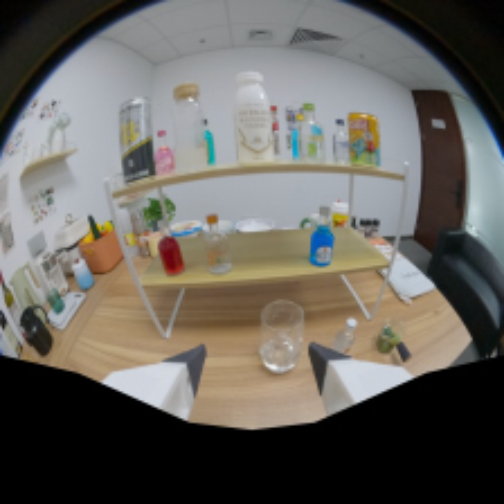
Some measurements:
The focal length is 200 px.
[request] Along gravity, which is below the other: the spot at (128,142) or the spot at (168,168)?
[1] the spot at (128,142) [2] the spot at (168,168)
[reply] 2
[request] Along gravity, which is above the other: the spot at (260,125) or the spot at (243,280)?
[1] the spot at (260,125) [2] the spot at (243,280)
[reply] 1
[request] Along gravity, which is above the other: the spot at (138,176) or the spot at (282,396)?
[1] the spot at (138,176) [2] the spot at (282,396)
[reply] 1
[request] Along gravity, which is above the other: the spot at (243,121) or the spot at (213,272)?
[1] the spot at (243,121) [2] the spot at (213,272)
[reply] 1
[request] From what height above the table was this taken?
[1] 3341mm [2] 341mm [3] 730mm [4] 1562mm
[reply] 2
